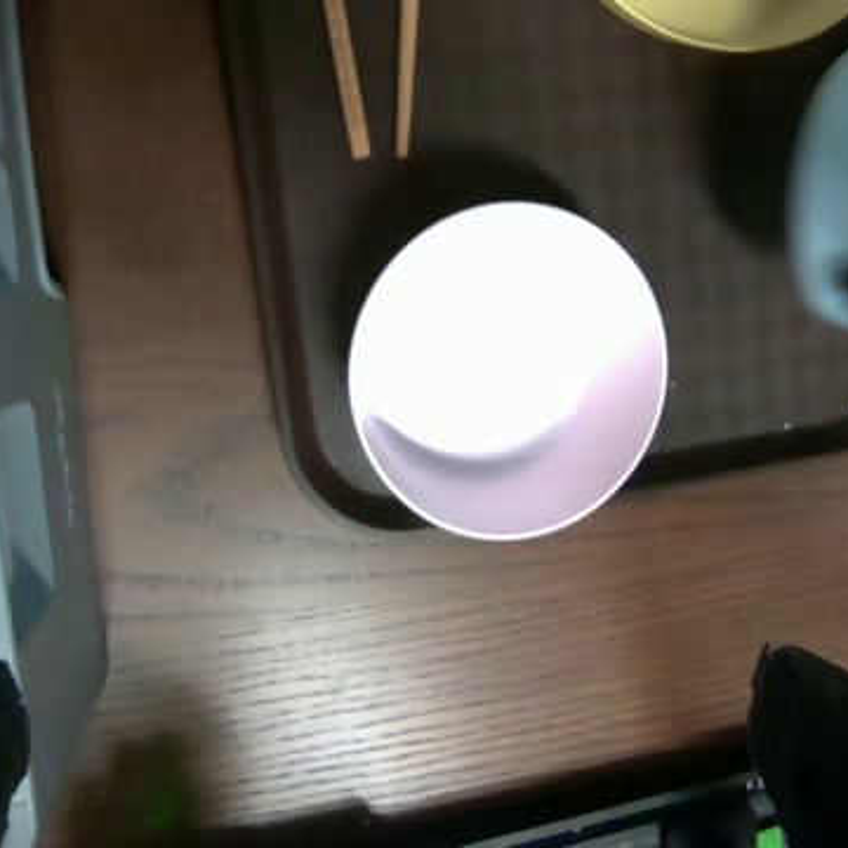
Should the TCP slide left or right to align with the white bowl at 507,354?
(A) right
(B) left
Answer: (A)
Give the straight-line distance between the wooden chopstick at 361,137 and the tool tip.
(A) 487 mm
(B) 245 mm
Answer: (B)
Along the approach axis only, how far from the fingertips to the white bowl at 507,354?
(A) 223 mm
(B) 709 mm
(C) 397 mm
(D) 1264 mm
Answer: (A)
